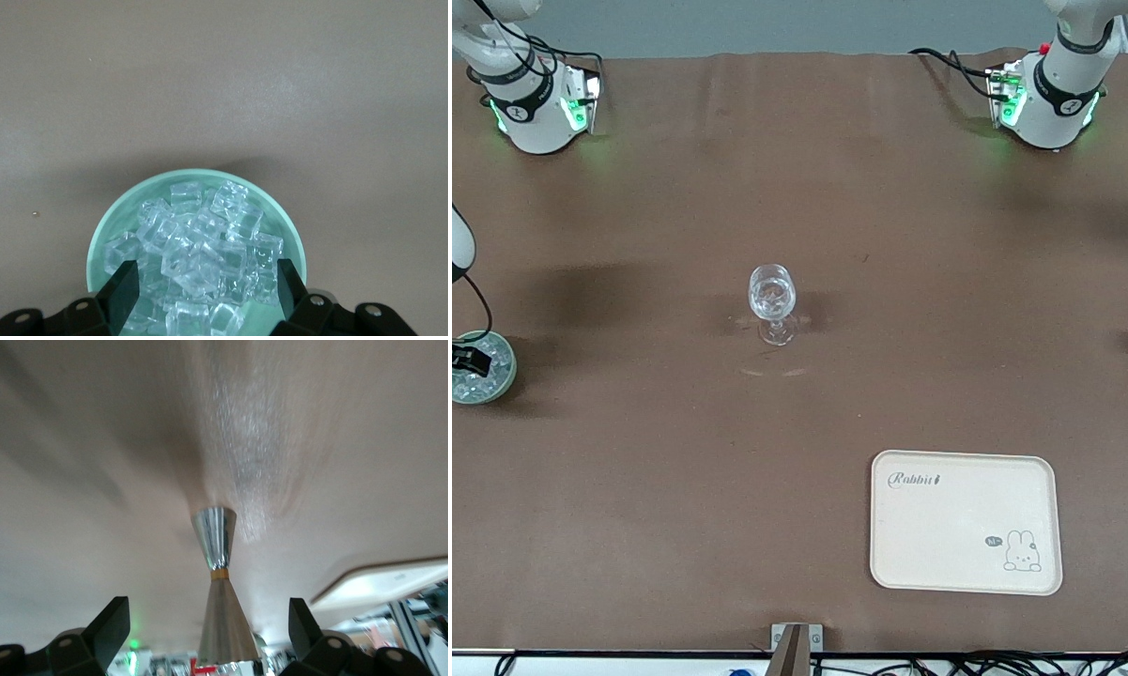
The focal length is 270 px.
(1) I'm trying to figure out if the spot at pixel (409, 512) or the jigger at (220, 586) is closer to the camera. Which?
Solution: the jigger at (220, 586)
(2) How far from the spot at pixel (394, 657) is the jigger at (220, 586)?
Solution: 127 millimeters
(3) What's the 3D distance the spot at pixel (203, 514) to the spot at pixel (409, 512)?
Solution: 212 millimeters
